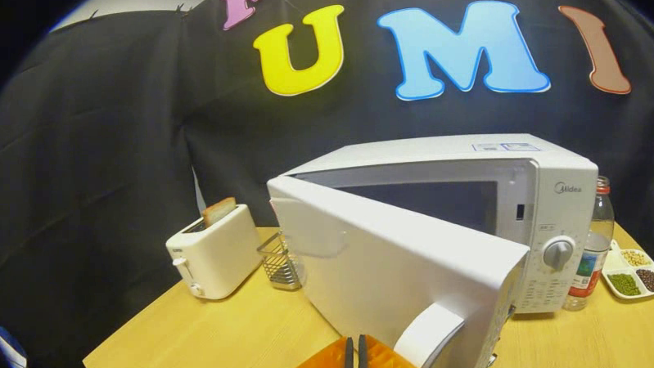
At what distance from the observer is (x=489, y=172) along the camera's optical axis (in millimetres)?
251

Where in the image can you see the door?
(399,272)

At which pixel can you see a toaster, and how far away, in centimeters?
(215, 251), 50.5 centimeters

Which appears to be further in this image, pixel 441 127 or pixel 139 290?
pixel 139 290

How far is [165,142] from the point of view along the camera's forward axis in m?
0.92

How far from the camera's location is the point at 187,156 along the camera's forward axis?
3.290ft

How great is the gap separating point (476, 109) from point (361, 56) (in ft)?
1.02

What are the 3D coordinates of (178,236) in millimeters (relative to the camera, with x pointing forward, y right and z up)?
(507, -323, -112)

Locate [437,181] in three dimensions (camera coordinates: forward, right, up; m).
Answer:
(0.282, 0.122, 0.007)

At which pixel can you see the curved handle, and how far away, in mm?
(428, 334), 100 mm

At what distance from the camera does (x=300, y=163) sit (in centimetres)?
77.9

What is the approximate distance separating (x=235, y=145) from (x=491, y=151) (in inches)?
31.50

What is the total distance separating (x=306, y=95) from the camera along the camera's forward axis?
70.8 centimetres

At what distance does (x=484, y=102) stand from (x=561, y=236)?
40.7cm

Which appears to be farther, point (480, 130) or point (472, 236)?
point (480, 130)

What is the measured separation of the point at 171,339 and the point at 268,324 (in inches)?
9.09

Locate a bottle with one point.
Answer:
(595, 244)

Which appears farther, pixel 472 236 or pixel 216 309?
pixel 216 309

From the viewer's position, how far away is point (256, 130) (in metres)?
0.82

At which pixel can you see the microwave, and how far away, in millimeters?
(481, 199), 268 millimeters

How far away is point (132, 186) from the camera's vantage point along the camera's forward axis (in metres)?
0.79

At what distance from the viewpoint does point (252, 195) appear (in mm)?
907
